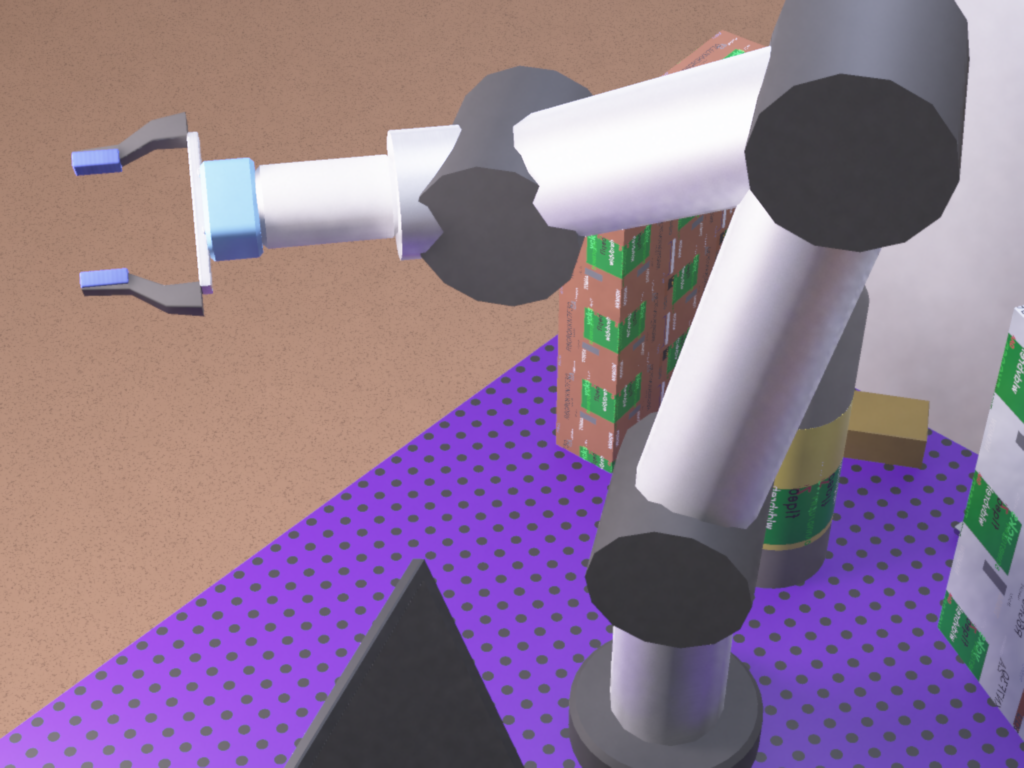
Question: What's the z-distance of the block @ x=887, y=429 from the camera? Give it in m.
Answer: 1.36

Question: What distance is the spot at x=589, y=393 from the camera at? Give it in m.
Answer: 1.33

Question: Tell me the distance from the camera to the spot at x=810, y=467. Give it in m.
Answer: 1.20

Question: Work out how far the spot at x=1002, y=605 is from the camera's viewpoint. Give it in m.
Answer: 1.16

Question: From the camera, how far is the spot at x=61, y=150? Give it in m.
Answer: 2.98

Question: Judging from the image, how far is the block @ x=887, y=429 from the spot at x=589, y=393? Give it in m.
Answer: 0.23

